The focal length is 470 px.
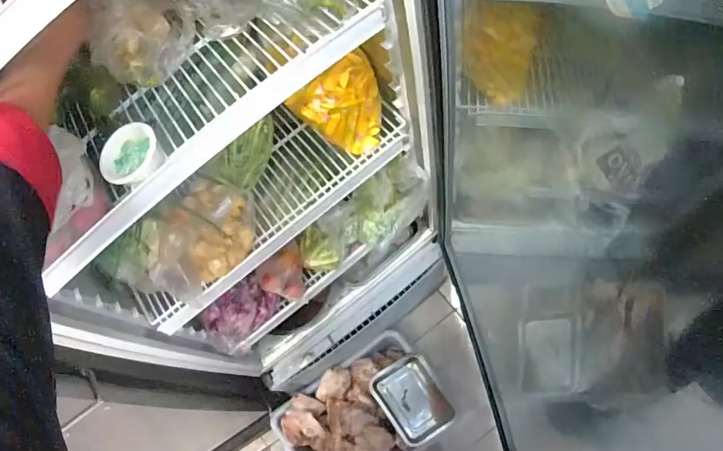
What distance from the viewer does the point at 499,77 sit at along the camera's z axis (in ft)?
2.506

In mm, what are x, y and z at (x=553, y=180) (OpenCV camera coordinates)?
(533, -119, 1224)

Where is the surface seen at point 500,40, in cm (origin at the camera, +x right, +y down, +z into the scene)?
(24.4, -31.6, 74.5)

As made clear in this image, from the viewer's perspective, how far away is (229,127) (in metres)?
0.497

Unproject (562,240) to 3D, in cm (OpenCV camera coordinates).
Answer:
(59.0, 4.8, 129.1)

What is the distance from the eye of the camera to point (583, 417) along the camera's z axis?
1.297m

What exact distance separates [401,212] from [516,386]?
30.00 inches

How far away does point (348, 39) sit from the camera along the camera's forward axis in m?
0.503

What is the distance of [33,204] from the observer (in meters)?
0.287

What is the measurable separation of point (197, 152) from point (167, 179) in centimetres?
4.5

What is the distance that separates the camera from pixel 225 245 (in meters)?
0.730

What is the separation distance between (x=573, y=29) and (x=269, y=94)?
32.69 inches

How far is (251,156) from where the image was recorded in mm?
762

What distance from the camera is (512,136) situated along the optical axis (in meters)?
1.015

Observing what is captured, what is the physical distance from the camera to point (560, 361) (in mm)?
1361
